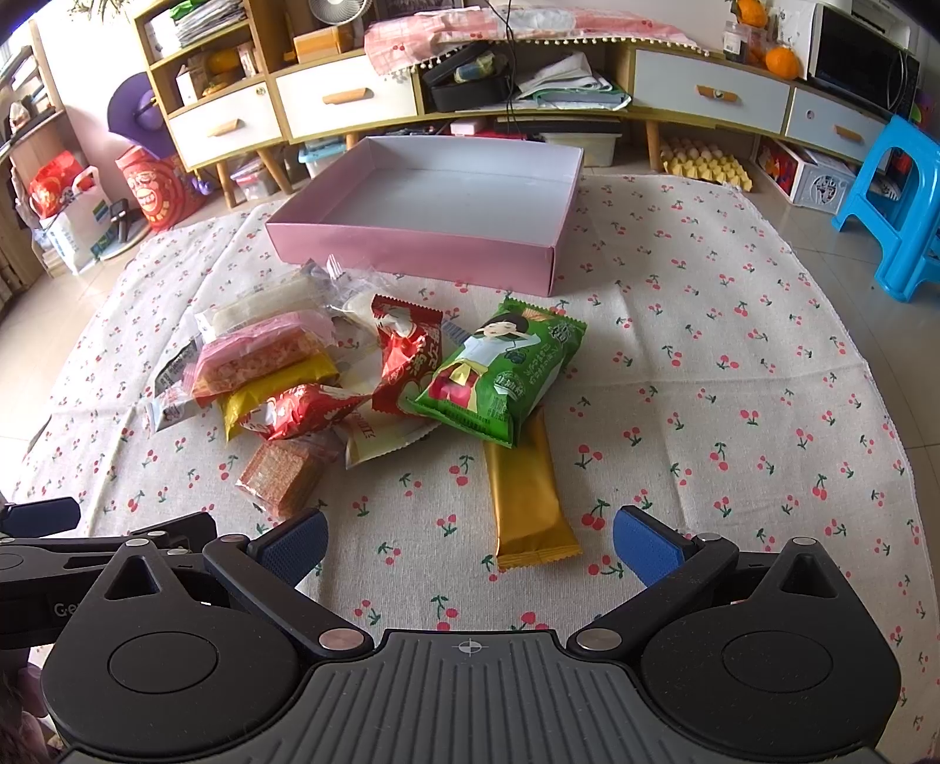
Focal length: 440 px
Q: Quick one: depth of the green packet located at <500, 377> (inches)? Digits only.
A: 8.1
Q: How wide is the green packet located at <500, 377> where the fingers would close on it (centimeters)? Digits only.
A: 4.9
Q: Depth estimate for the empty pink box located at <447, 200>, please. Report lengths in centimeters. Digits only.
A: 40.5
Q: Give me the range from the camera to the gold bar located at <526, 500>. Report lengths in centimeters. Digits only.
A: 21.1
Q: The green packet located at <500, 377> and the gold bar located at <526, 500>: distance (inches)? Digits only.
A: 2.4
